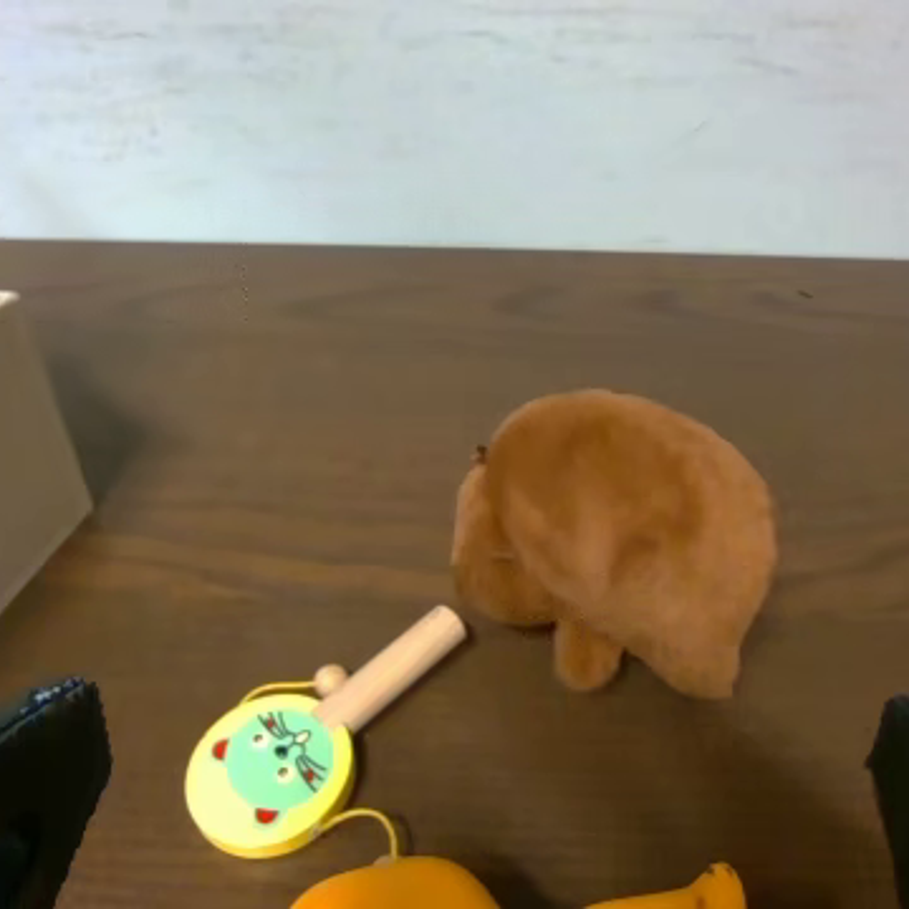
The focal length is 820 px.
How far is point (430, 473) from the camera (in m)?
0.375
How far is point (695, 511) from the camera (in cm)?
24.2
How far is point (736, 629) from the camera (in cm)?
25.2
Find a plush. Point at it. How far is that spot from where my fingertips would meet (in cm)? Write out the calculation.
Where the fingertips would meet: pixel (480, 752), depth ≈ 9.5 cm
Plush: pixel (617, 526), depth ≈ 24.5 cm
Forward = object depth - fingertip depth = 24.5 - 9.5 = 15.0 cm
Right of the fingertips ≈ 4.1 cm
Down from the fingertips ≈ -1.2 cm
Straight-line distance = √(forward² + right² + down²) = √(15.0² + 4.1² + (-1.2)²) = 15.6 cm
